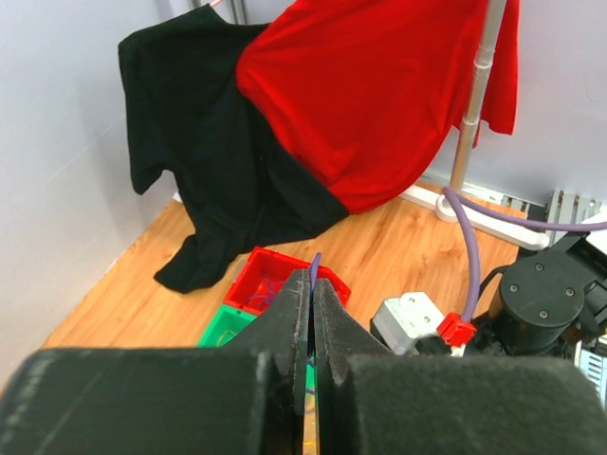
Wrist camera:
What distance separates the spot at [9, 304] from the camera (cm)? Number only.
65.6
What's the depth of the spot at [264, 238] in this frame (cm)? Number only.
81.7
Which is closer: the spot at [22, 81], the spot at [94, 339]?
spot at [22, 81]
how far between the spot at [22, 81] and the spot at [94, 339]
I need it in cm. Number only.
43.5
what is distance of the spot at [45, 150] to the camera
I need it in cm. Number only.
62.6
